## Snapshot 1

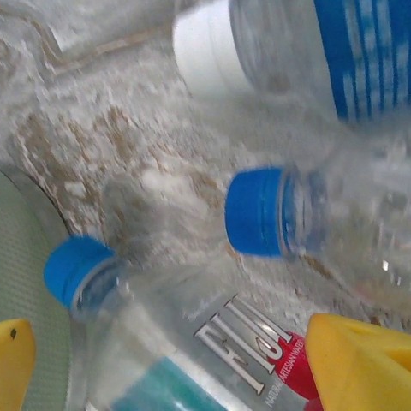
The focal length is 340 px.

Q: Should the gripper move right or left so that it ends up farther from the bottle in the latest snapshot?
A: Left.
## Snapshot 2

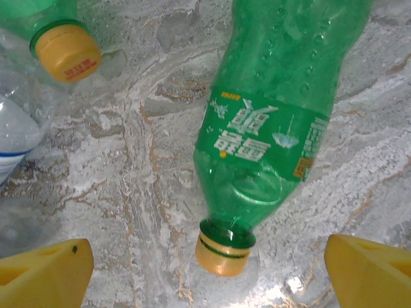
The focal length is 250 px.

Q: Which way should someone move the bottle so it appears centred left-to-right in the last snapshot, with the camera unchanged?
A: Left.
